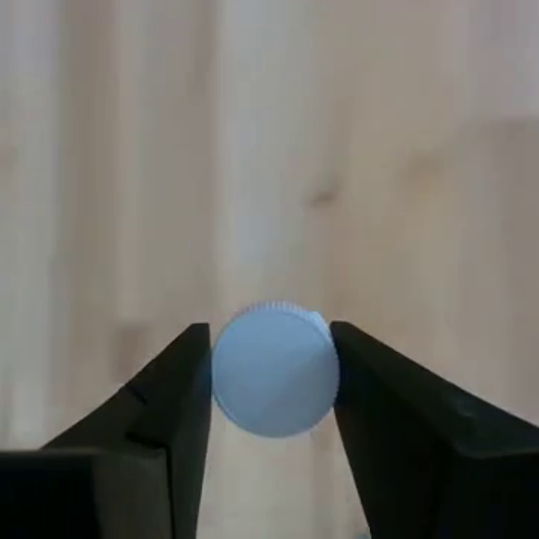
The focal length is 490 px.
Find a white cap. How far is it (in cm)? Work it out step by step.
Position in the image: (276, 373)
Edges: (275, 303), (275, 436)
Size in the image = 436 - 303 = 133 px
Real size ≈ 2.5 cm
Depth = focal length × real size / size in the image = 490 × 2.5 / 133 = 9.2 cm
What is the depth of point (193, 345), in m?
0.091
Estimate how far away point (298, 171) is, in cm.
18.9
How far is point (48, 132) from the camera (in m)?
0.201
